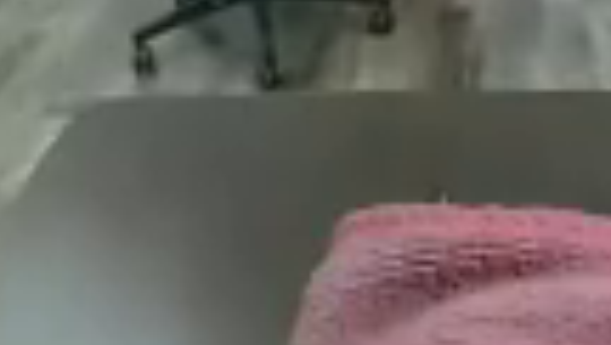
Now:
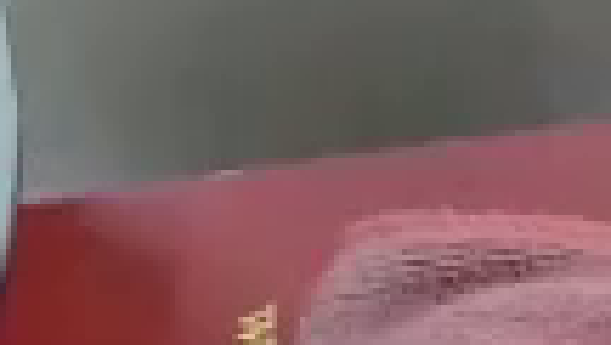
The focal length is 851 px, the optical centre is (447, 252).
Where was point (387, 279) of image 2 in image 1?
moved
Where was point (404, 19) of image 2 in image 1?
hidden
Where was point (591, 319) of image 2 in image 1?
moved
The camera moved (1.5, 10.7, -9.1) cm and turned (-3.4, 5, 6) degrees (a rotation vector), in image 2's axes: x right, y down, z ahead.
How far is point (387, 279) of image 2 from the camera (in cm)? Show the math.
Same point in image 1: it moved, so can't triangulate
Depth ≈ 12.0 cm
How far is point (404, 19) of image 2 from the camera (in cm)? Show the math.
Same point in image 1: hidden, so can't triangulate
Depth ≈ 35.0 cm
